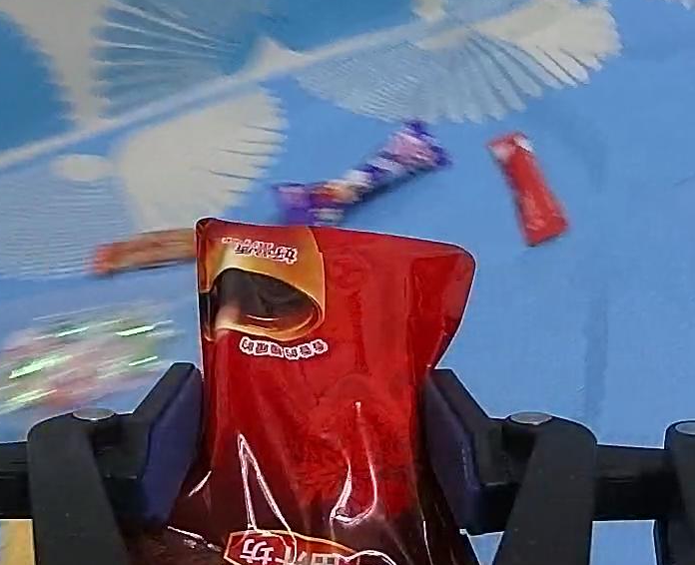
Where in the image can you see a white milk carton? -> No white milk carton visible.
